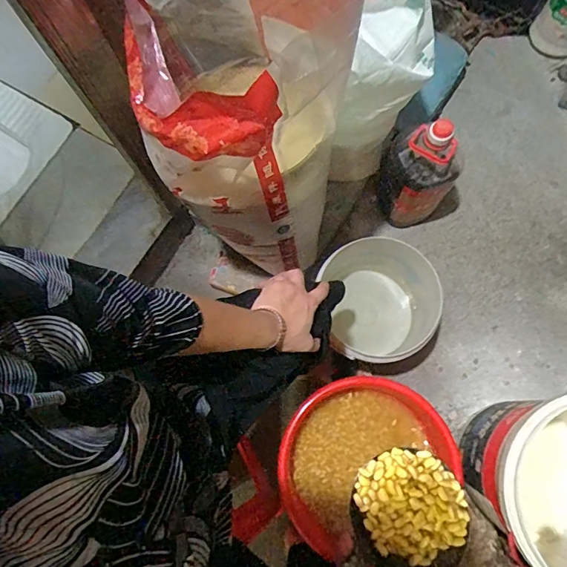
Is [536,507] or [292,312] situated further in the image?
[536,507]

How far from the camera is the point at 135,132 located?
946mm

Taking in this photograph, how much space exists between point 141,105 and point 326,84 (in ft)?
0.84

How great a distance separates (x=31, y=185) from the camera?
4.159 feet

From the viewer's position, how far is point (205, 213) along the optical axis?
0.80m

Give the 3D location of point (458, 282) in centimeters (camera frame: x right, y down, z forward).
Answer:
(46.9, -0.3, 118.7)

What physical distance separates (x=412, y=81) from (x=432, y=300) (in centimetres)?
50.1

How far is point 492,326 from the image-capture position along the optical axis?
1152 millimetres

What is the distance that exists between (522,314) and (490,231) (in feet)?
0.79

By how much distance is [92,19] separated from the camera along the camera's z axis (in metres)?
0.63

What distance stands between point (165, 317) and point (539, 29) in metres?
1.46

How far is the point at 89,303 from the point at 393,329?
2.928 feet

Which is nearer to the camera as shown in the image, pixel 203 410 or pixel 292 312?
pixel 203 410

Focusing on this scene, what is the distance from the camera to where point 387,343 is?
1143 millimetres

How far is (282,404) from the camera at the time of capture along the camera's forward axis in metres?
1.11

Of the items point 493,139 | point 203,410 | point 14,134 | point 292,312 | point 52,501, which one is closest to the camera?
point 52,501

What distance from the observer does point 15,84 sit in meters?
1.54

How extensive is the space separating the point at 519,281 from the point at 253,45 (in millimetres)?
897

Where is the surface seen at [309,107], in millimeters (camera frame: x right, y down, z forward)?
(35, -236, 594)

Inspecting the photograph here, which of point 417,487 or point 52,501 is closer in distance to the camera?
point 52,501

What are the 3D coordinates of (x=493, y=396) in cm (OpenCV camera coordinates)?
(52.3, 28.2, 110.2)

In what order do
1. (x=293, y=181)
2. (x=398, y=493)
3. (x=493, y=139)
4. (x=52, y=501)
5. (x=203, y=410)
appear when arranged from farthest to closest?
(x=493, y=139) > (x=293, y=181) > (x=203, y=410) > (x=398, y=493) > (x=52, y=501)

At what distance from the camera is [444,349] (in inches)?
44.74
